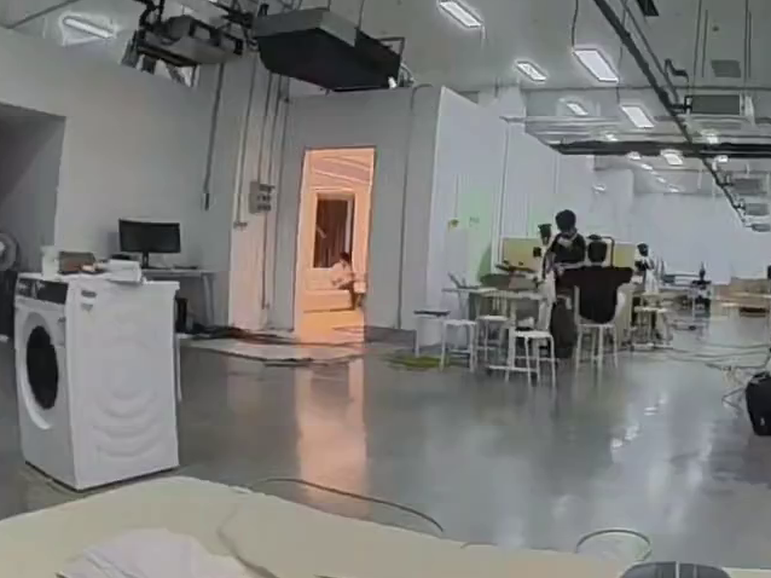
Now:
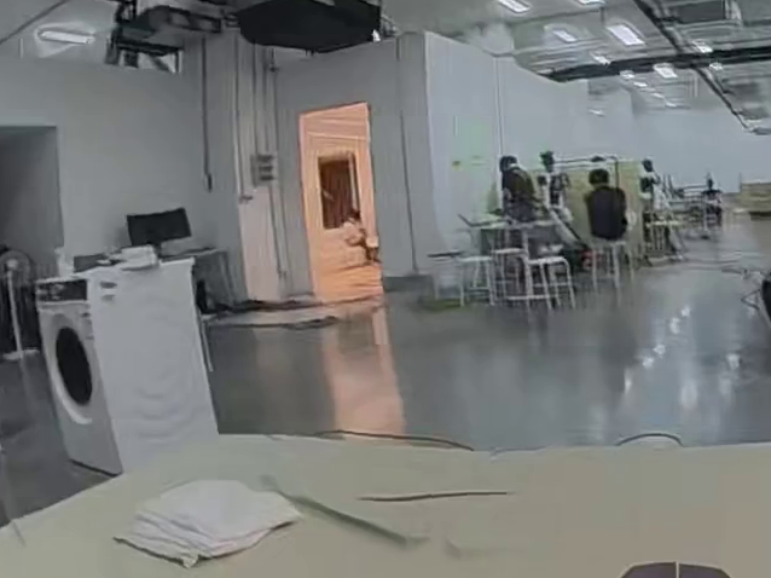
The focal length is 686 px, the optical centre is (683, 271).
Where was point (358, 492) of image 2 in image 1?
[317, 569]
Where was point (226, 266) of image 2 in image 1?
[211, 289]
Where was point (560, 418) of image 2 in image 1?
[526, 499]
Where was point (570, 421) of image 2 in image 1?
[537, 503]
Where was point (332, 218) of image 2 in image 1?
[323, 257]
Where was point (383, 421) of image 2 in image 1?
[347, 476]
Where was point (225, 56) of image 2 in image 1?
[241, 78]
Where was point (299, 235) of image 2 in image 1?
[287, 269]
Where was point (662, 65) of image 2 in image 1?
[670, 151]
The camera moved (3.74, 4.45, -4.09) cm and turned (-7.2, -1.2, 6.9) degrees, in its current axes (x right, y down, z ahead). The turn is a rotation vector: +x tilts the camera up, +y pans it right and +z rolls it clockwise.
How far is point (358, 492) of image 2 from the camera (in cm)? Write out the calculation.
Same point in image 1: (317, 569)
Lens distortion: too large to triangulate
Depth: about 104.1 cm
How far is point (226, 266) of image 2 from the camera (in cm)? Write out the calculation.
Same point in image 1: (211, 289)
Lens distortion: too large to triangulate
Depth: about 708.0 cm
